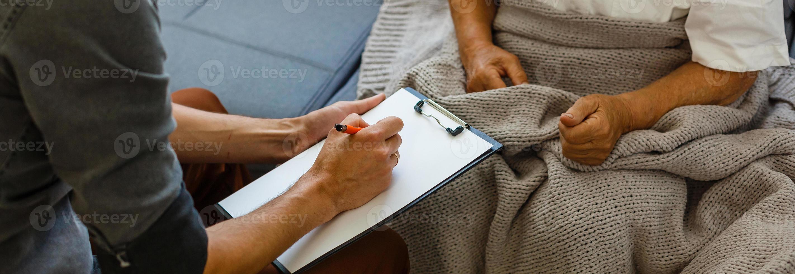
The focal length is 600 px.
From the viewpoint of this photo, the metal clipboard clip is 1126 mm away.
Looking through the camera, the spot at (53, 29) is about 676 mm away.
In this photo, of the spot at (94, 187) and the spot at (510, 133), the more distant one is the spot at (510, 133).
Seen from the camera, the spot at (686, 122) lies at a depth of 1110 mm.
